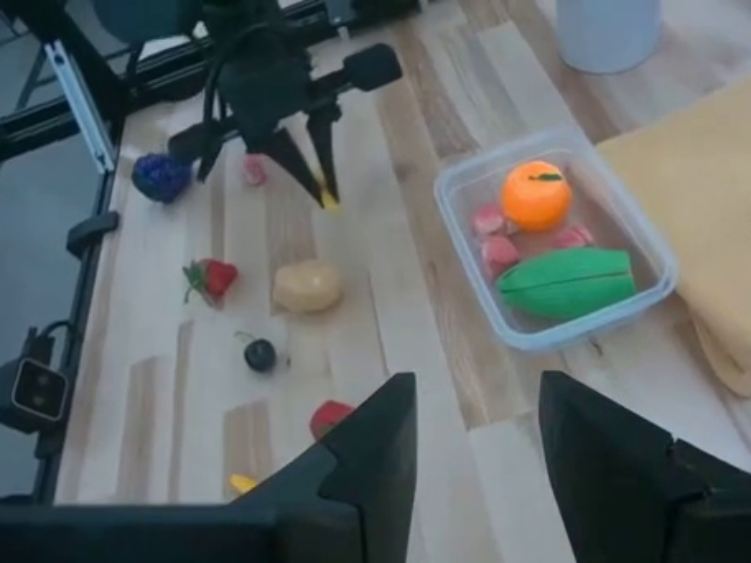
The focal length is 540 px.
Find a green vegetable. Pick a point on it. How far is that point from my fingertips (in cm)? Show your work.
Where the fingertips would meet: at (480, 391), depth ~ 10.9 cm
Green vegetable: at (567, 282), depth ~ 35.1 cm
Ahead = object depth - fingertip depth = 35.1 - 10.9 = 24.2 cm
Right of the fingertips ~ 8.0 cm
Down from the fingertips ~ -3.0 cm
Distance = sqrt(ahead**2 + right**2 + down**2) = sqrt(24.2**2 + 8.0**2 + (-3.0)**2) = 25.7 cm
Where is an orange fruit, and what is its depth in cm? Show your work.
Position in the image: (537, 195)
Edges: (501, 195), (570, 195)
Span in pixels = 570 - 501 = 69 px
Real span ~ 5.1 cm
Depth = focal length * real span / span in pixels = 540 * 5.1 / 69 = 39.9 cm
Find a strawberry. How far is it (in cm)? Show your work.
Position in the image: (213, 274)
Edges: (188, 282), (233, 282)
Span in pixels = 233 - 188 = 45 px
Real span ~ 3.8 cm
Depth = focal length * real span / span in pixels = 540 * 3.8 / 45 = 45.6 cm
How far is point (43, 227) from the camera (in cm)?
211.9
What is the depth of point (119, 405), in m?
0.439
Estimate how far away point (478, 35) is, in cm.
60.4
